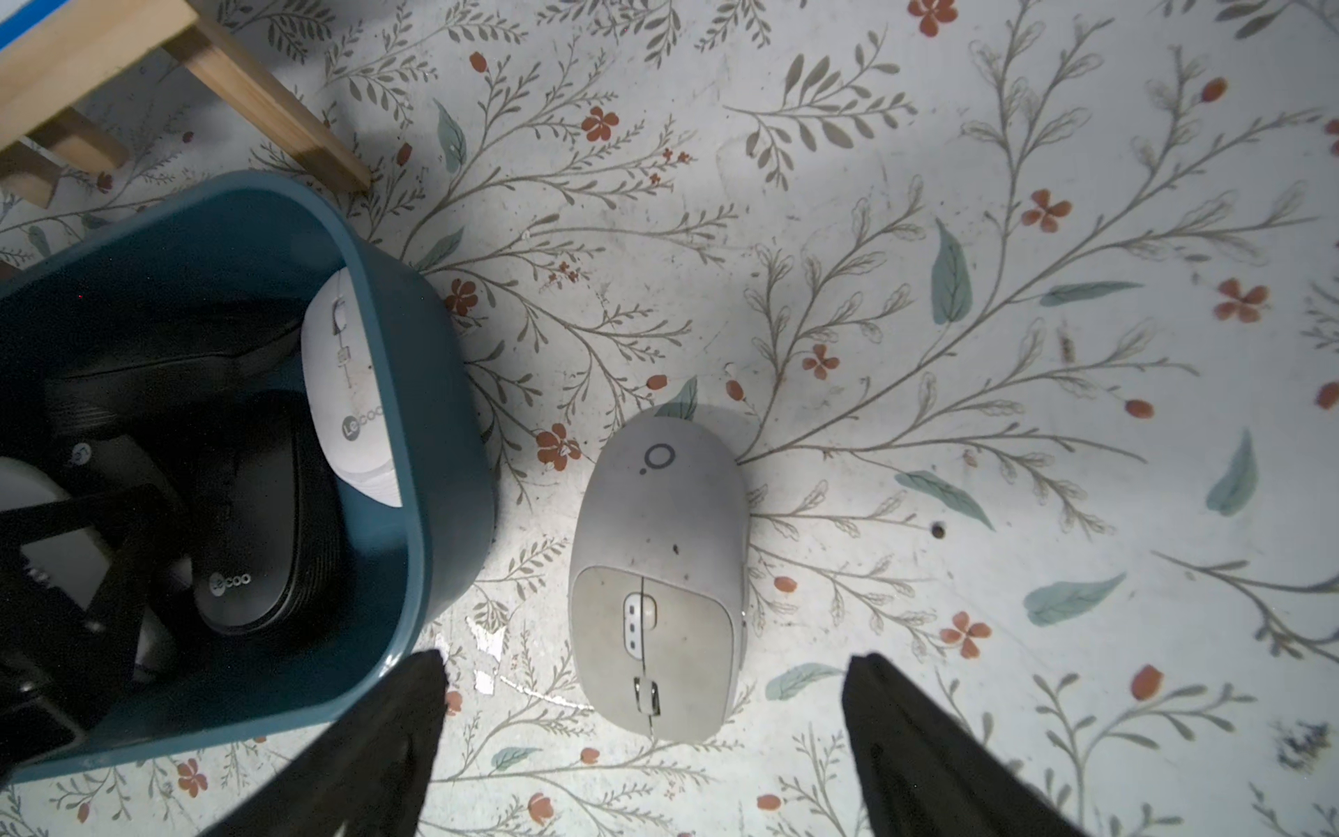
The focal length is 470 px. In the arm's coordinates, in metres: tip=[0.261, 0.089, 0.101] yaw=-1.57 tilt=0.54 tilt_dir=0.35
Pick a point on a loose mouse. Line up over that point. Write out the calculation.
Loose mouse: at (658, 572)
Spot straight below the gripper: (688, 591)
Gap right in the picture ~ -0.010 m
Gap up in the picture ~ 0.005 m
Picture right, in the arm's axes = (cos(yaw), sin(yaw)) = (cos(-1.57), sin(-1.57)) = (0.001, -1.000)
Picture up, in the arm's axes = (-sin(yaw), cos(yaw)) = (1.000, 0.001)
Move = gap right * picture right + gap up * picture up = -0.010 * (0.001, -1.000) + 0.005 * (1.000, 0.001) = (0.005, 0.010) m
Goal = tip + move = (0.261, 0.089) + (0.005, 0.010) = (0.266, 0.099) m
Length of the move = sqrt(0.005**2 + 0.010**2) = 0.011 m
Already lined up (within 0.02 m)? 0.011 < 0.02, so yes
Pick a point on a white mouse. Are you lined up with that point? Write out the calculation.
White mouse: at (349, 376)
Spot straight below the gripper: (688, 591)
Gap right in the picture ~ -0.133 m
Gap up in the picture ~ 0.065 m
Picture right, in the arm's axes = (cos(yaw), sin(yaw)) = (cos(-1.57), sin(-1.57)) = (0.001, -1.000)
Picture up, in the arm's axes = (-sin(yaw), cos(yaw)) = (1.000, 0.001)
Move = gap right * picture right + gap up * picture up = -0.133 * (0.001, -1.000) + 0.065 * (1.000, 0.001) = (0.065, 0.133) m
Goal = tip + move = (0.261, 0.089) + (0.065, 0.133) = (0.326, 0.222) m
Length of the move = sqrt(0.065**2 + 0.133**2) = 0.148 m
Lined up (within 0.02 m)? 0.148 >= 0.02, so no
